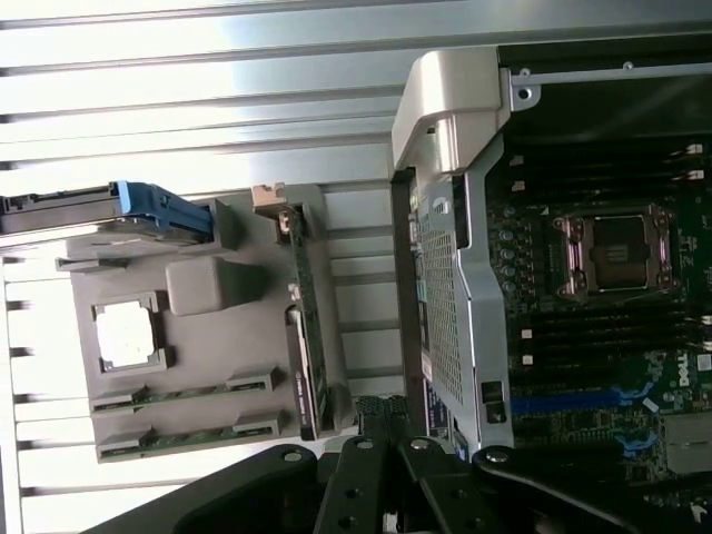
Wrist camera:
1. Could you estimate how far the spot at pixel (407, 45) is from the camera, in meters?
0.369 meters.
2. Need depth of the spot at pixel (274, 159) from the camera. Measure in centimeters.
37.0 centimeters.
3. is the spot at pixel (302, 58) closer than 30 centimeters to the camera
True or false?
False.
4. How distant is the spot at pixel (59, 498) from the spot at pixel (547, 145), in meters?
0.504 meters.
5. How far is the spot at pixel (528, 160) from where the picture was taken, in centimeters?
35.2 centimeters.
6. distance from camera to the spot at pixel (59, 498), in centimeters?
36.9 centimeters.
